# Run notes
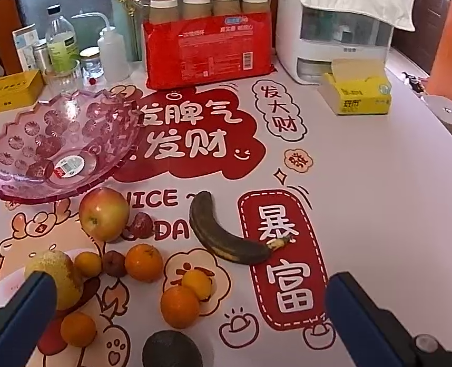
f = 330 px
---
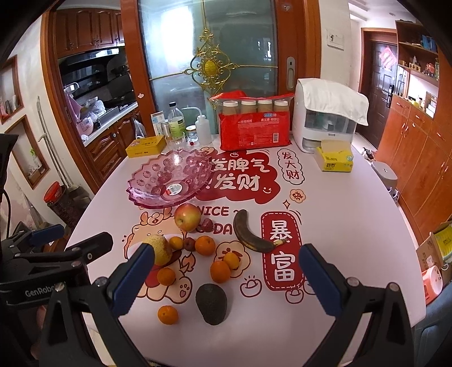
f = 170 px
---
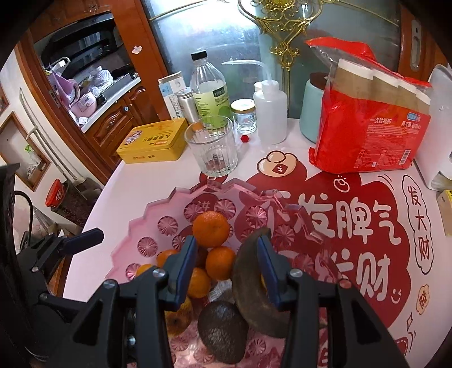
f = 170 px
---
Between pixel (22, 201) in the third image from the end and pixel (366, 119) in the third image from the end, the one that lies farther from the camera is pixel (366, 119) in the third image from the end.
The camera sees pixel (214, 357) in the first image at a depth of 312 millimeters.
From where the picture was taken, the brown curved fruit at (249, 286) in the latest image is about 161 millimeters away.
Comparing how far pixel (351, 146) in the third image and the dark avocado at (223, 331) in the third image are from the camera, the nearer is the dark avocado at (223, 331) in the third image.
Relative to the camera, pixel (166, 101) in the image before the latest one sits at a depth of 740 millimeters.
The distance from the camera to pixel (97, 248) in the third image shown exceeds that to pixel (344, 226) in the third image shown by 62 millimeters.
